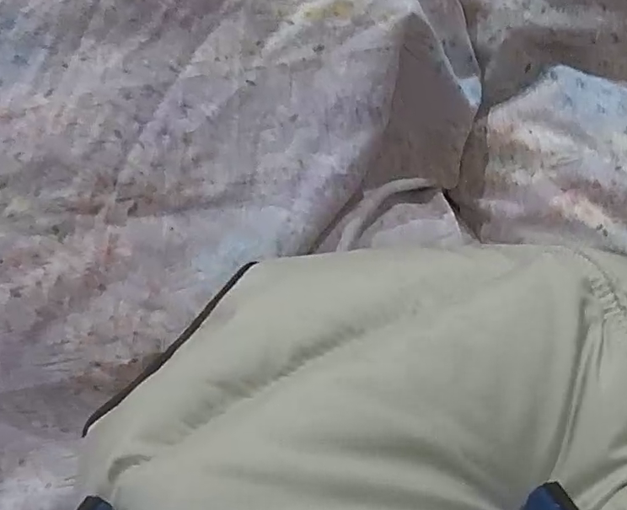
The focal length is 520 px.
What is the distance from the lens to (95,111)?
0.627 ft

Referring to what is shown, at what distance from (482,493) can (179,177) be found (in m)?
0.16

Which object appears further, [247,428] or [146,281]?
[146,281]

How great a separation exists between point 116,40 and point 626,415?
22.4 cm

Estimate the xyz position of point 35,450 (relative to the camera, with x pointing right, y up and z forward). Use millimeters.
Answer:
(-122, -79, 189)

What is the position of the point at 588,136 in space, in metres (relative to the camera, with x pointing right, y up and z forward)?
(0.130, 0.063, 0.221)

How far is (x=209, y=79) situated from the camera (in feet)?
0.67

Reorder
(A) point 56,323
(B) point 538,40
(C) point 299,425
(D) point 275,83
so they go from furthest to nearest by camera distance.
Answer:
(B) point 538,40 > (D) point 275,83 > (A) point 56,323 > (C) point 299,425

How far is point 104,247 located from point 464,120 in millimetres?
172

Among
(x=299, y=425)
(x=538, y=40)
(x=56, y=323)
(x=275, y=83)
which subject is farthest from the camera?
(x=538, y=40)

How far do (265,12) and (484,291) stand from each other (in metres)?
0.16

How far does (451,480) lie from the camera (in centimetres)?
9.7

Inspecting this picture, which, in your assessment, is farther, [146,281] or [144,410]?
[146,281]

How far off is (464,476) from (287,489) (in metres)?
0.04

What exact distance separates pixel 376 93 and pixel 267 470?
0.16m

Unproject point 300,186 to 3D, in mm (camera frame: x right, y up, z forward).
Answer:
(-5, 27, 204)

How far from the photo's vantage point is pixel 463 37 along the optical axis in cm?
23.9

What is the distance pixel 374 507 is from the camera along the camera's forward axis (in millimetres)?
91

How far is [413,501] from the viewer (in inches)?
3.67

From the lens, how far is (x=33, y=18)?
186 millimetres

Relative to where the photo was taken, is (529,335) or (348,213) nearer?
(529,335)

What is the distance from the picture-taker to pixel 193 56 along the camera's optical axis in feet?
0.66

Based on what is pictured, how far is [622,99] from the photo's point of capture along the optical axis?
0.23 meters
